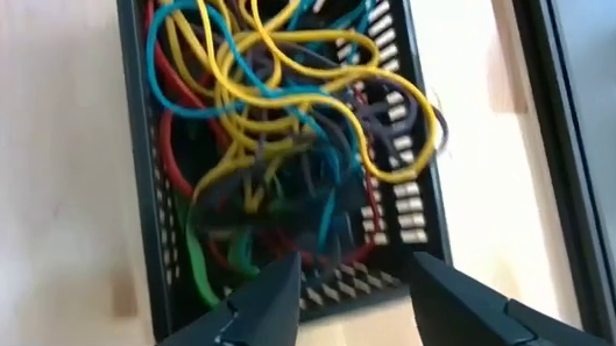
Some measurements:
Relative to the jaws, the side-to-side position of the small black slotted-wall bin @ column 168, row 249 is 60 mm to the left.
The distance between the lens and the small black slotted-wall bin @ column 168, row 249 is 117 mm.
